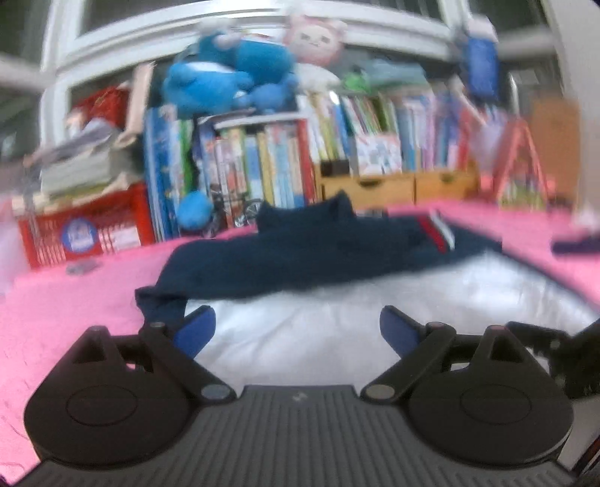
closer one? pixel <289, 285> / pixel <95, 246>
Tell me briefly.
That would be pixel <289, 285>.
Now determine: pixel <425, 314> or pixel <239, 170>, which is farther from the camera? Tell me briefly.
Looks like pixel <239, 170>.
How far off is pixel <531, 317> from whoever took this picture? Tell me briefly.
It's roughly 18.8 centimetres from the lens.
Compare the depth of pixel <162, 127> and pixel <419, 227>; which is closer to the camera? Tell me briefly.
Pixel <419, 227> is closer to the camera.
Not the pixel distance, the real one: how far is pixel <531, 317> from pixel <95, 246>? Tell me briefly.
About 71.9 centimetres, straight-line.
